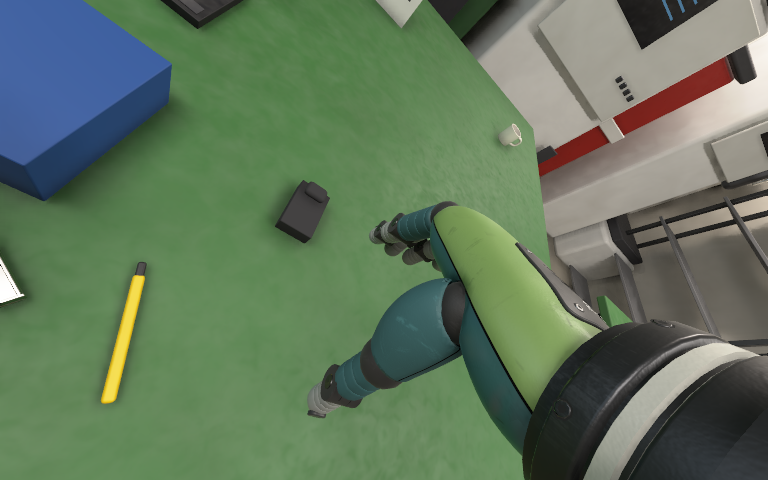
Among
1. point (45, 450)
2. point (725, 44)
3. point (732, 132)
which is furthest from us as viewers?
point (732, 132)

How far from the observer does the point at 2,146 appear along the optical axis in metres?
0.27

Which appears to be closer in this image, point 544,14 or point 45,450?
point 45,450

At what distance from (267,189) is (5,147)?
11.05 inches

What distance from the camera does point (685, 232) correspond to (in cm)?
294.9

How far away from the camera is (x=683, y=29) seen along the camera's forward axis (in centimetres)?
165.3

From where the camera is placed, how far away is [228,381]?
1.231ft

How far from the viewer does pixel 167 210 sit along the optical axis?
0.40 metres

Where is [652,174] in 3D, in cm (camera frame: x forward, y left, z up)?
(252.1, -239.0, 58.3)

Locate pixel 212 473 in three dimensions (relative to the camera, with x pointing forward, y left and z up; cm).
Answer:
(33.6, 20.3, -27.7)

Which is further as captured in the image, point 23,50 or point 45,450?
point 23,50

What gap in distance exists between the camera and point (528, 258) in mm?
99

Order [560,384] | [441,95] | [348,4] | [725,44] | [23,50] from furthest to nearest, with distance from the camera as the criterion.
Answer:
1. [725,44]
2. [441,95]
3. [348,4]
4. [23,50]
5. [560,384]

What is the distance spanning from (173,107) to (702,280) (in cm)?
422.7

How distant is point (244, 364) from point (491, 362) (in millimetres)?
412

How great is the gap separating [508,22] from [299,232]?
92.66 inches

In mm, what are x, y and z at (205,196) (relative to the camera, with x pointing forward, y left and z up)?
(436, 275, 67)

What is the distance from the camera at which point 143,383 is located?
0.33 m

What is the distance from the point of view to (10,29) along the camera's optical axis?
0.30 metres

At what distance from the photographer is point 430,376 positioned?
58.7 centimetres

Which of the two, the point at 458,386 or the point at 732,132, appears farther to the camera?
the point at 732,132

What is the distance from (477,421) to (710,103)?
10.794 feet

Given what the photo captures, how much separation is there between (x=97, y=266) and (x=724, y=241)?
4.46 meters
